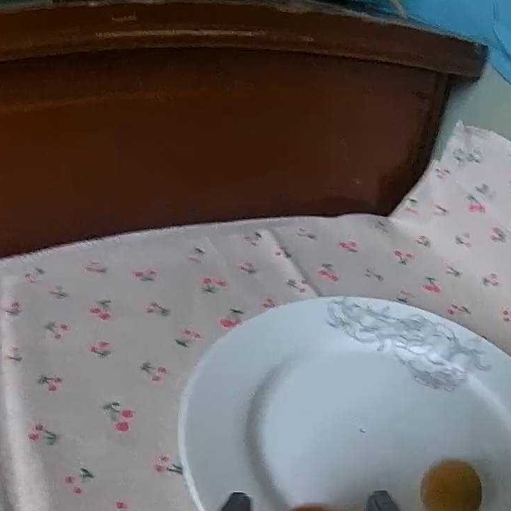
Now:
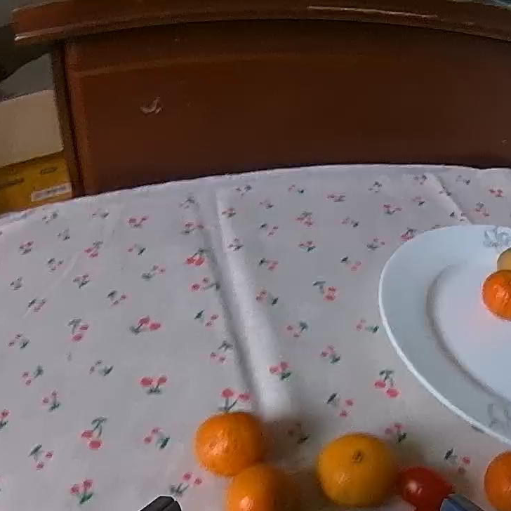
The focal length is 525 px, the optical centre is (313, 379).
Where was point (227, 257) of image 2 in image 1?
[2, 376]
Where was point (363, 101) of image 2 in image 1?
[176, 148]
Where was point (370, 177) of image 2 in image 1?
[190, 242]
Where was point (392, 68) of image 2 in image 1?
[211, 103]
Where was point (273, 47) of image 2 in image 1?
[59, 91]
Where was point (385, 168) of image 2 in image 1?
[209, 228]
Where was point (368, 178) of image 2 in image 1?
[188, 244]
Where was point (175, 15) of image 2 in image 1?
out of view
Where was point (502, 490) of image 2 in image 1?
out of view
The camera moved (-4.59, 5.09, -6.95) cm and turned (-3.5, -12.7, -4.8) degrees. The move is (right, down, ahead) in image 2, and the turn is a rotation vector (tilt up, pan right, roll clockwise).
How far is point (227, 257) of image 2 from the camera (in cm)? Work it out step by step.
In image 1: (2, 376)
Lens distortion: too large to triangulate
Depth by eye ≈ 33.2 cm
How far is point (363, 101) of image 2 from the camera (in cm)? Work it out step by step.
In image 1: (176, 148)
Lens distortion: too large to triangulate
Depth by eye ≈ 37.6 cm
